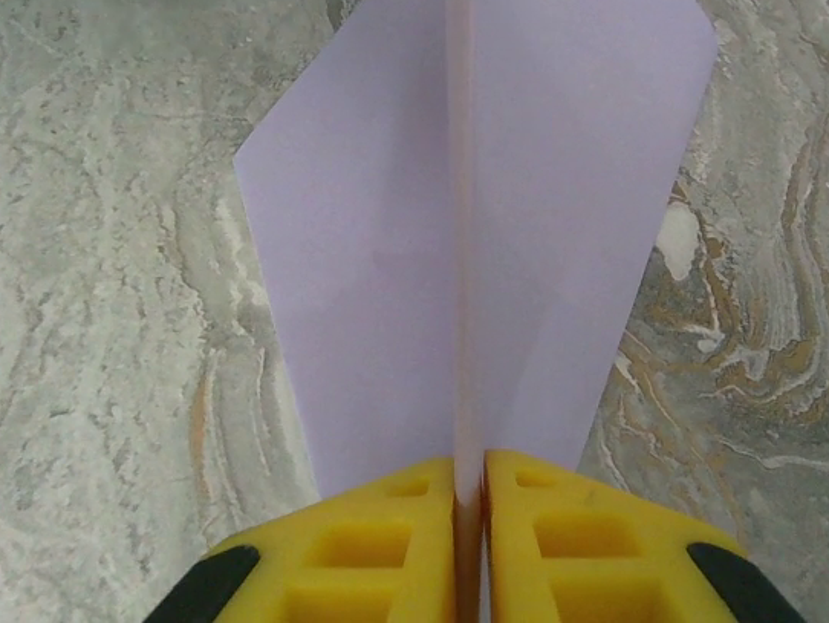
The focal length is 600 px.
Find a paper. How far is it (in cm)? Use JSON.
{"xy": [464, 248], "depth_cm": 13.3}
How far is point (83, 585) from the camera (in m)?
0.100
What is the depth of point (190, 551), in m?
0.104
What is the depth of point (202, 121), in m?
0.140
